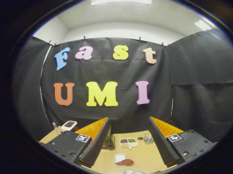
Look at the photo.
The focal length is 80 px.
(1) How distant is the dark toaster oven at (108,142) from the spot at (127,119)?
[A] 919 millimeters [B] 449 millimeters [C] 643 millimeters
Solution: B
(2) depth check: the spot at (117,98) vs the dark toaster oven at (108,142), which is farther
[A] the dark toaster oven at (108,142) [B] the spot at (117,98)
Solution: B
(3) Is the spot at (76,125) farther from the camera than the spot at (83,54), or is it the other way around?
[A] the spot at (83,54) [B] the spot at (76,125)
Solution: A
